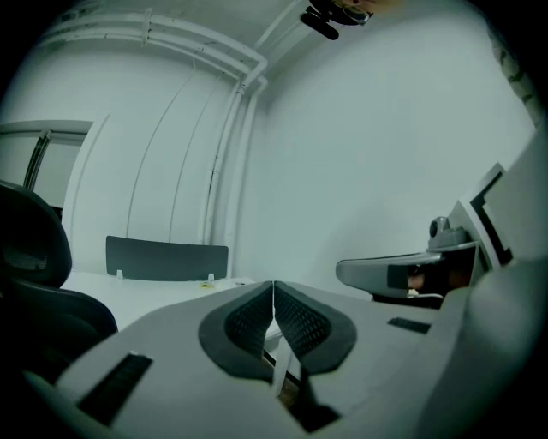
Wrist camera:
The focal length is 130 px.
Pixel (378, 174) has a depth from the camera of 0.47 m.
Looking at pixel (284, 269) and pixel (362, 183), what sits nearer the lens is pixel (362, 183).
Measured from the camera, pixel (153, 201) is 0.68 m away.
